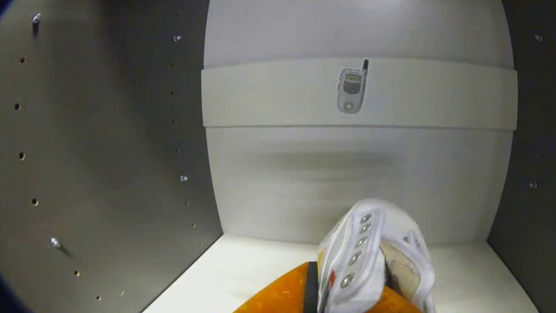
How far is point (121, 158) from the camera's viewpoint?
0.564 ft

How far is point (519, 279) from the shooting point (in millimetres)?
123

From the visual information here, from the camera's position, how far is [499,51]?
15.6 cm

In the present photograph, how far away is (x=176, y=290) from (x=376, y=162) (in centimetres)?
25.1

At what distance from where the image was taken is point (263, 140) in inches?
10.42

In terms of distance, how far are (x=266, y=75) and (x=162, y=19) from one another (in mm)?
130

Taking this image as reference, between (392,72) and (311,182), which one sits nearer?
(392,72)

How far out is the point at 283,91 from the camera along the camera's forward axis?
24.3 cm

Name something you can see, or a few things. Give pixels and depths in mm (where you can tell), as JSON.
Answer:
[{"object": "single small phone-shaped sticker", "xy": [351, 88], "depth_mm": 222}, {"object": "pale bottom shelf", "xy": [199, 305], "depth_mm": 181}, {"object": "back wall", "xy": [360, 8], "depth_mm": 199}, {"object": "shoe cabinet", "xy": [85, 175]}]

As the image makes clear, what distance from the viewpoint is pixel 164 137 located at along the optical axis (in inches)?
8.75

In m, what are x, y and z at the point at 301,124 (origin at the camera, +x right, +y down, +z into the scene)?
(0.023, -0.037, 0.247)

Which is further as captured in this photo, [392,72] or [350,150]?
[350,150]

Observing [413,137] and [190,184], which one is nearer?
[413,137]

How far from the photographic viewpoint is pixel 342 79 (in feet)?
0.729

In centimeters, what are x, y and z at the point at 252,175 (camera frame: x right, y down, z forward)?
(-2.9, 2.4, 28.0)

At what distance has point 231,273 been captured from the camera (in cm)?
23.5

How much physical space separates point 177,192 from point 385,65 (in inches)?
9.80

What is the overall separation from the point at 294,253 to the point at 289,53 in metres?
0.250
